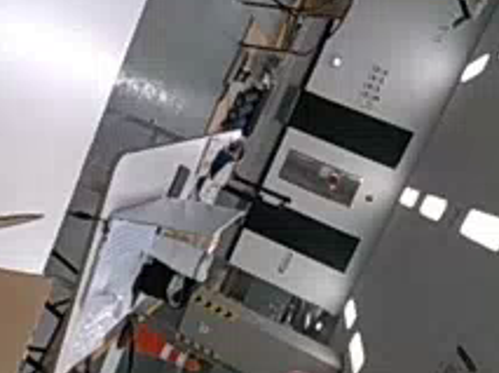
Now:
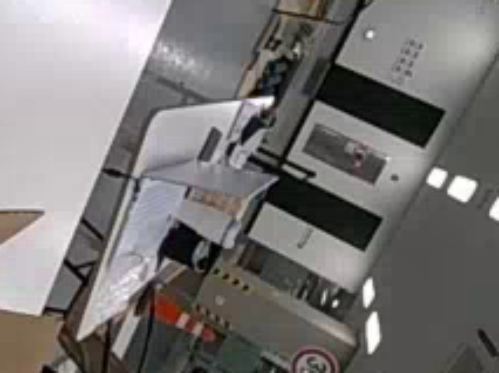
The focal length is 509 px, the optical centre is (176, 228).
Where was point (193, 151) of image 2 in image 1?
[162, 188]
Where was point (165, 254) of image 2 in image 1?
[140, 290]
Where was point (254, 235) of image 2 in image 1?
[234, 261]
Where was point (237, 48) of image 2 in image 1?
[208, 80]
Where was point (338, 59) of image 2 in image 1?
[307, 87]
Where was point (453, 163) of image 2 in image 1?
[423, 182]
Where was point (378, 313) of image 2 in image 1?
[361, 334]
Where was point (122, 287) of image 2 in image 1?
[97, 325]
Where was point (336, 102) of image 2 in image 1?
[308, 127]
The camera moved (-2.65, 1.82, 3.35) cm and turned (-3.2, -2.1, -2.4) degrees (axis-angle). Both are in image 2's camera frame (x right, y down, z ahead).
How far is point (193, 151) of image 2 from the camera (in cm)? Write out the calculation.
Same point in image 1: (162, 188)
Lens distortion: small
With the camera's turn undone = (162, 188) rotated by (3.2, 2.1, 2.4) degrees = (183, 159)
Shift in x = 183 − 193 = -10 px
Pixels from centre = 183 − 176 = 7 px
Depth = (focal length × move right − pixels from centre × move ahead) / shift = (509 × (-2.65) − 7 × 3.35) / (-10) = (-1348.85 − 23.45) / (-10) = -1372.3 / (-10) = 137.2 cm
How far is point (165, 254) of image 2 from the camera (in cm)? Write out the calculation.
Same point in image 1: (140, 290)
Lens distortion: small
With the camera's turn undone = (140, 290) rotated by (3.2, 2.1, 2.4) degrees = (157, 260)
Shift in x = 157 − 165 = -8 px, too small to triangulate
Estimated depth ≈ 160.9 cm
